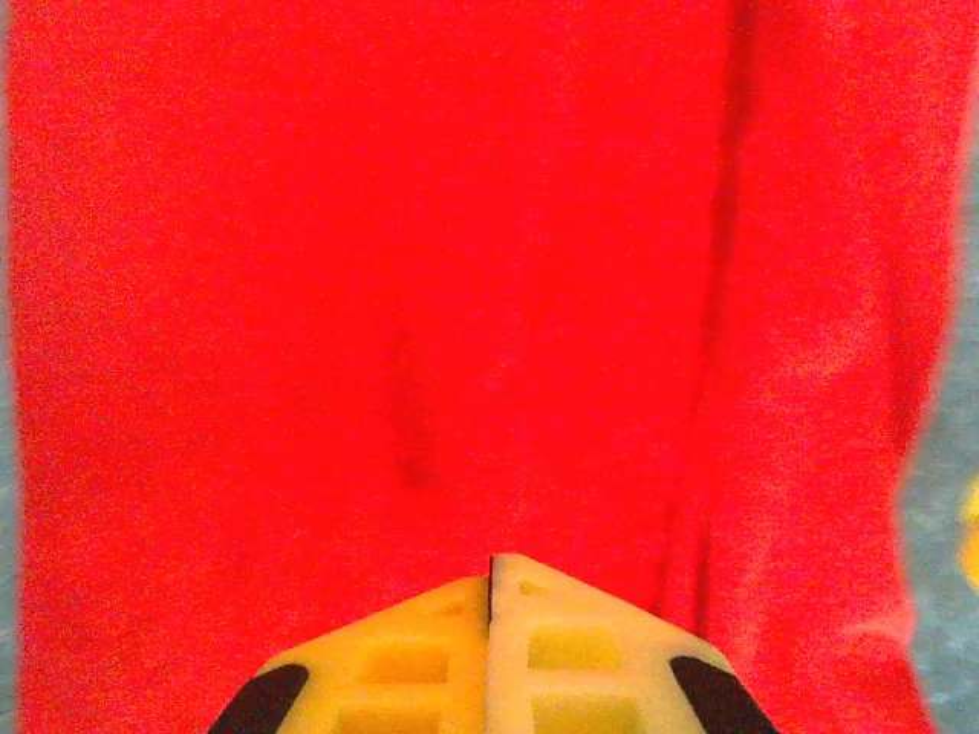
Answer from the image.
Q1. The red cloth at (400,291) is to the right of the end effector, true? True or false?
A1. False.

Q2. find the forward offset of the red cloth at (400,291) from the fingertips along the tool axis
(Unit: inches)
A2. The gripper's remaining advance to be level with the red cloth at (400,291) is 2.4 in.

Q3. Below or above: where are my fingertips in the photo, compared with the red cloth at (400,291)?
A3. The fingertips appear below the red cloth at (400,291) in the photo.

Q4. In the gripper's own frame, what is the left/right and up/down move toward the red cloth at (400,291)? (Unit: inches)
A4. Aligning the claw with the red cloth at (400,291) in gripper coordinates takes 0.8 in left and 1.1 in up.

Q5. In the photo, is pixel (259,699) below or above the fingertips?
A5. Pixel (259,699) appears below the fingertips in the photo.

